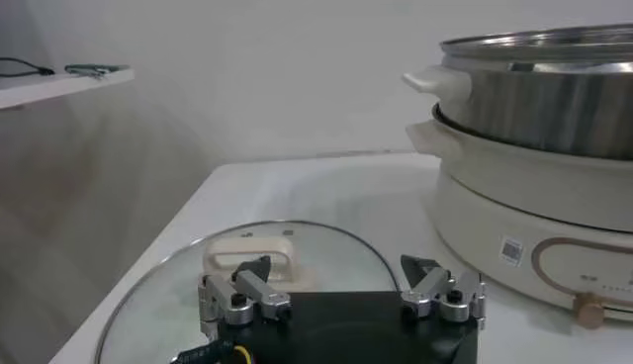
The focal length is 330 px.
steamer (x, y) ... (555,95)
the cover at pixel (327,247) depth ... 39.8 centimetres
